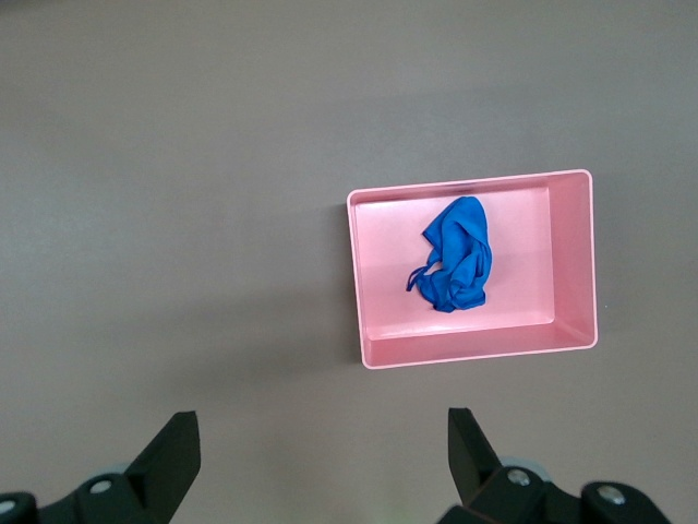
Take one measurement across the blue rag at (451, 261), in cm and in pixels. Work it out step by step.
Physical size ≈ 17.4 cm
Edge pixels: (443, 312), (462, 196)
Size in the image = √((462 − 443)² + (312 − 196)²) = 118 px
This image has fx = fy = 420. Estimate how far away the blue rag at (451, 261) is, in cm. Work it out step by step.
Depth = focal length × physical size / size in the image = 420 × 17.4 / 118 = 61.9 cm
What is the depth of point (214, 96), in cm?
62.3
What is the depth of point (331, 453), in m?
0.69
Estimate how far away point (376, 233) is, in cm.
64.7
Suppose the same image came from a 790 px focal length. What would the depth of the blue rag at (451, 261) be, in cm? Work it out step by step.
Depth = focal length × physical size / size in the image = 790 × 17.4 / 118 = 116.5 cm
